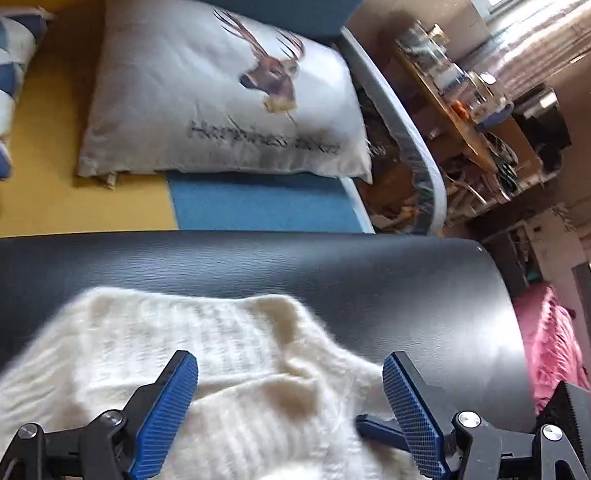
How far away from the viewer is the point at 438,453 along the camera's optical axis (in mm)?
61

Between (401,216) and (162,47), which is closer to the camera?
(162,47)

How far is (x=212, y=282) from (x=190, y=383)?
0.223 ft

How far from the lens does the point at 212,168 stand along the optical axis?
0.419m

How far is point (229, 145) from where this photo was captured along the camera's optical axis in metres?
0.409

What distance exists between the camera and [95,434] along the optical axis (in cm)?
5.6

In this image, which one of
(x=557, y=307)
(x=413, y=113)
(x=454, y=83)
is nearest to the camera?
(x=454, y=83)

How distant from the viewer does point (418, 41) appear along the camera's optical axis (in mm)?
839

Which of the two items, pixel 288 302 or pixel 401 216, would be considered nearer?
pixel 288 302

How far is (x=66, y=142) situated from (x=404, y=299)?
0.426m

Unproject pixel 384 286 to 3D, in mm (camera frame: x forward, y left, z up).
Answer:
(257, -76, -39)

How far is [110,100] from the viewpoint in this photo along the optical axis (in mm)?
298

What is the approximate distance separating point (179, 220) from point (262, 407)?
29.2cm

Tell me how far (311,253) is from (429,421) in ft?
0.520

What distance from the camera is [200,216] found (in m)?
0.392

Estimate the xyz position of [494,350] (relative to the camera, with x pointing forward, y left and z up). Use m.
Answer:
(0.375, -0.297, -0.156)

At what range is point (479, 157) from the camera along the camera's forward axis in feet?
2.919

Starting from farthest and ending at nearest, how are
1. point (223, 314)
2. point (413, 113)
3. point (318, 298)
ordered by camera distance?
point (413, 113)
point (318, 298)
point (223, 314)

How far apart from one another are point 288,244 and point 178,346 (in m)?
0.110

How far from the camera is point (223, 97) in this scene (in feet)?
1.230

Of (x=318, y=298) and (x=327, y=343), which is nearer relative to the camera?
(x=327, y=343)

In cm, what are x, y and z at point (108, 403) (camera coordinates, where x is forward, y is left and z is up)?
(8.7, 6.8, -5.8)

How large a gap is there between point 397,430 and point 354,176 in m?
0.538
